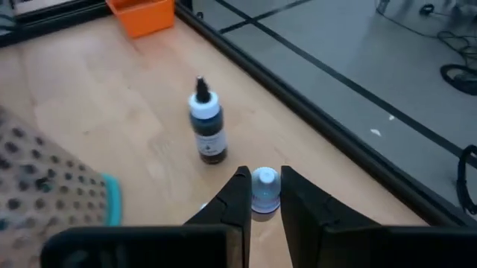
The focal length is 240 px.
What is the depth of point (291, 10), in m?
2.29
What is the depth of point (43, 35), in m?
0.48
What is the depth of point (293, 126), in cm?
32.4
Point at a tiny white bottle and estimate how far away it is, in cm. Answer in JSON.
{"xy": [264, 188], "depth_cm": 10.0}
